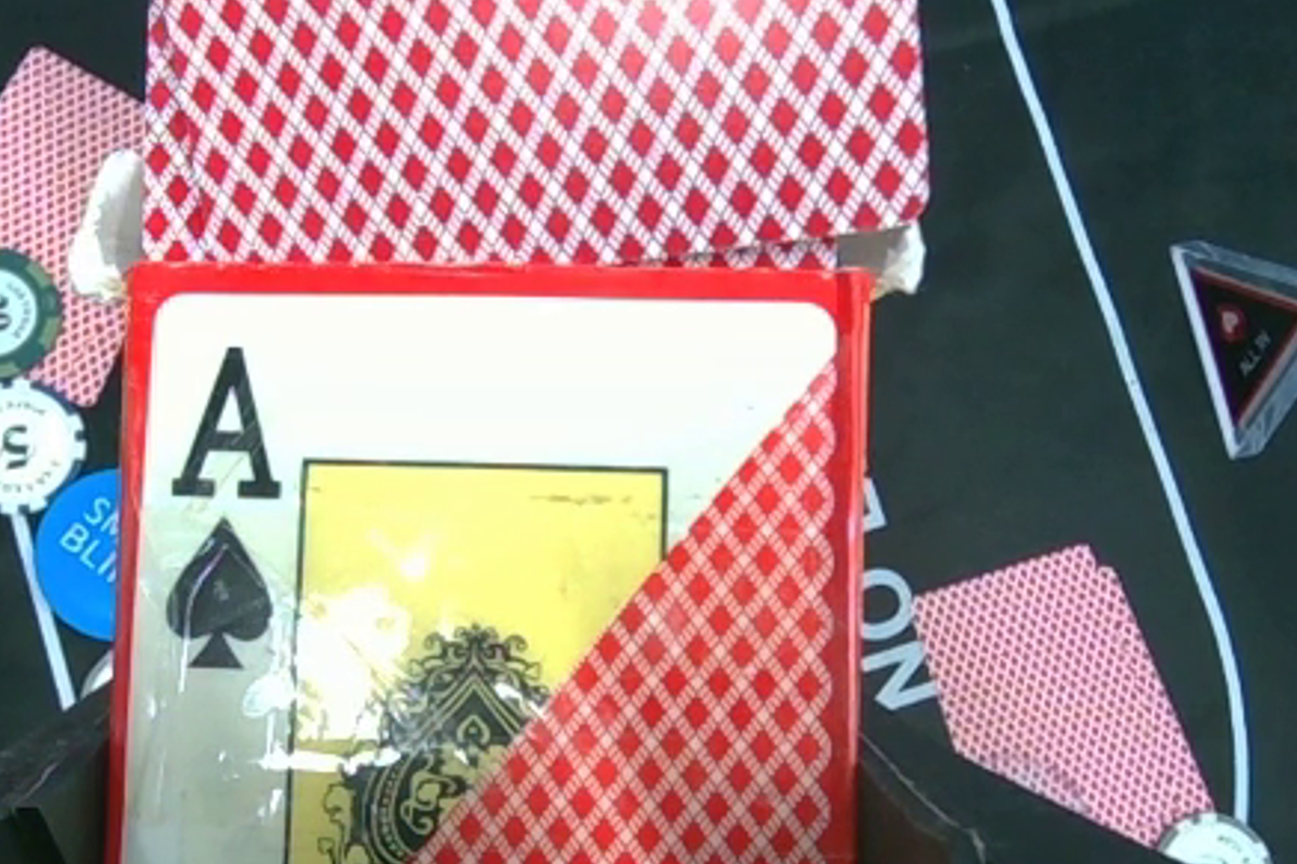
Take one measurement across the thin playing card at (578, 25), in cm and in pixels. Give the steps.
Actual size ≈ 6.9 cm
Endpoints: (155, 25), (915, 25)
Size in pixels = 915 - 155 = 760 px
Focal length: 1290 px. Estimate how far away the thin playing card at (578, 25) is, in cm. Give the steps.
Distance from the camera = focal length * actual size / size in pixels = 1290 * 6.9 / 760 = 11.7 cm
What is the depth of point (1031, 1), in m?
0.42
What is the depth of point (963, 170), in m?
0.41
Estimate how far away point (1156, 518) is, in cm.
40.5
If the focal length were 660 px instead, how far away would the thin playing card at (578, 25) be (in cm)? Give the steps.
Distance from the camera = focal length * actual size / size in pixels = 660 * 6.9 / 760 = 6.0 cm
